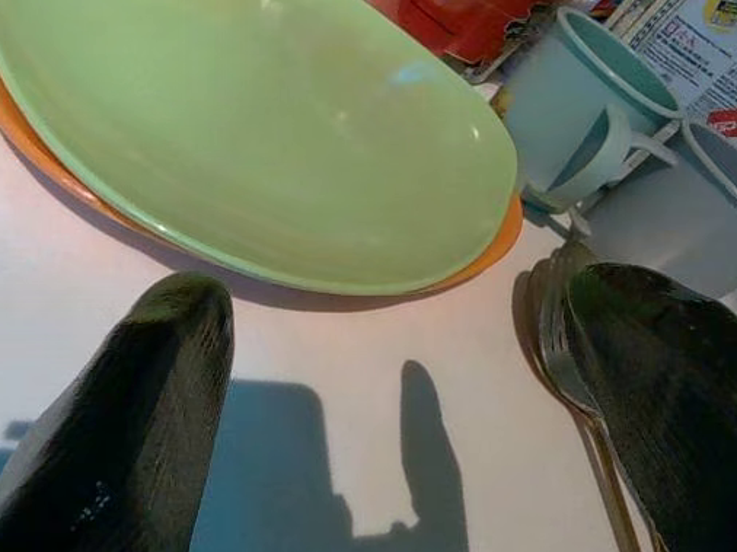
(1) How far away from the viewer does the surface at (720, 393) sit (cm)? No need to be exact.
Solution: Looks like 7 cm.
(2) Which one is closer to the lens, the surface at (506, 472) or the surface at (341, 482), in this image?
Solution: I'd say the surface at (341, 482).
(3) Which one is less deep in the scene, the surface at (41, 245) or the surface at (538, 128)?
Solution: The surface at (41, 245).
